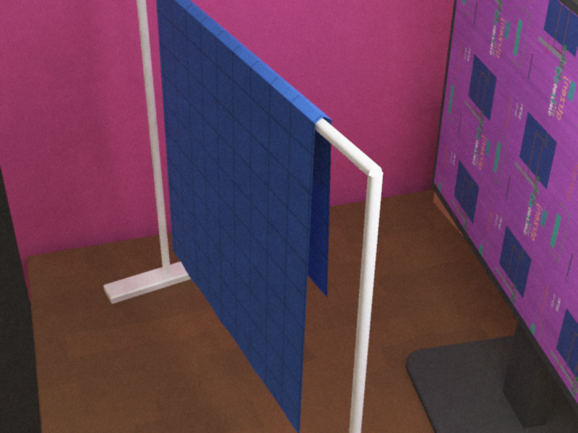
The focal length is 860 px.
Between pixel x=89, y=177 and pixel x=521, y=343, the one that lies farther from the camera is pixel x=89, y=177.
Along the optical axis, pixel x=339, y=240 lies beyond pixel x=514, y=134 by 36.6 centimetres.
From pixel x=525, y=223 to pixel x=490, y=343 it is 23.6 centimetres.
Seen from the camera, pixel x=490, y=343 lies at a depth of 100.8 centimetres.
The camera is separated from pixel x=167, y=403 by 94.2 centimetres.
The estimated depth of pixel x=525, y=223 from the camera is 82.1 centimetres.
